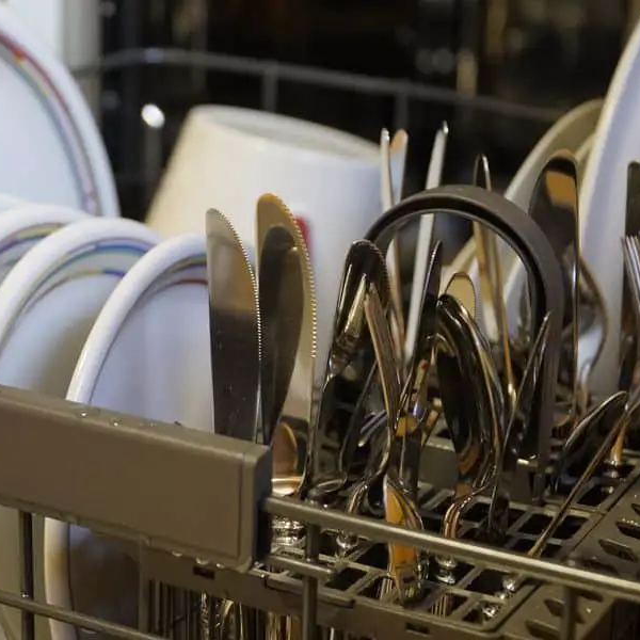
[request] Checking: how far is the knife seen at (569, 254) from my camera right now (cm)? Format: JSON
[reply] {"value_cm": 87.9}
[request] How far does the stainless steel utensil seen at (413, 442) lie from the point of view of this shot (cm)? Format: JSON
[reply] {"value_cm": 81.0}
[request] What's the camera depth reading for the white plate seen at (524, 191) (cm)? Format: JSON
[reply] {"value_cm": 101.0}
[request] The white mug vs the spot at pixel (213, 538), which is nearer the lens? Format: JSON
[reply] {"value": "spot at pixel (213, 538)"}
